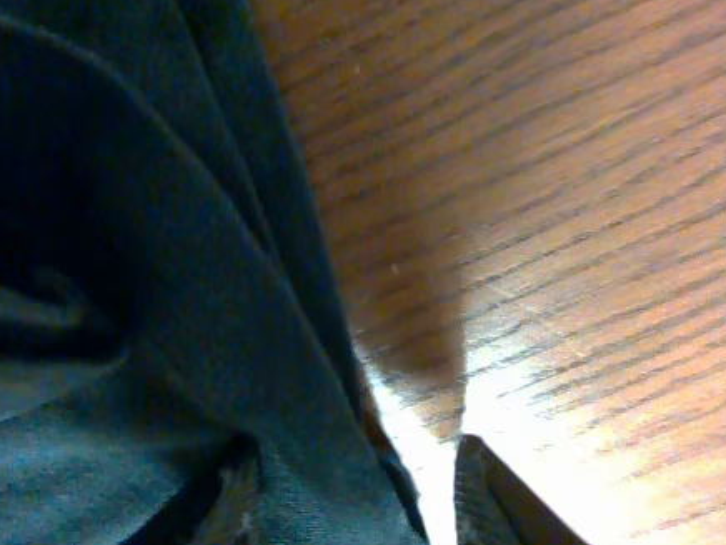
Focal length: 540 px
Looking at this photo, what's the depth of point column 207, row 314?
roughly 77 mm
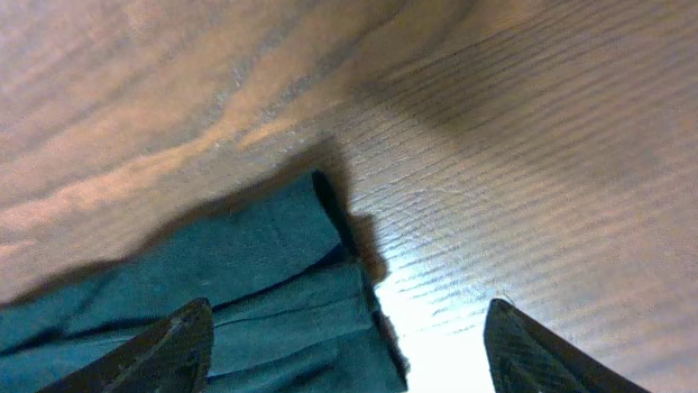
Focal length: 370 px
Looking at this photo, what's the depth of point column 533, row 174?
roughly 149 mm
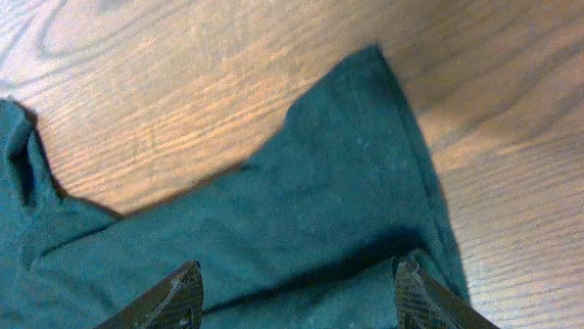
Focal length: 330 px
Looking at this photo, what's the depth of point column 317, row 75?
roughly 232 mm
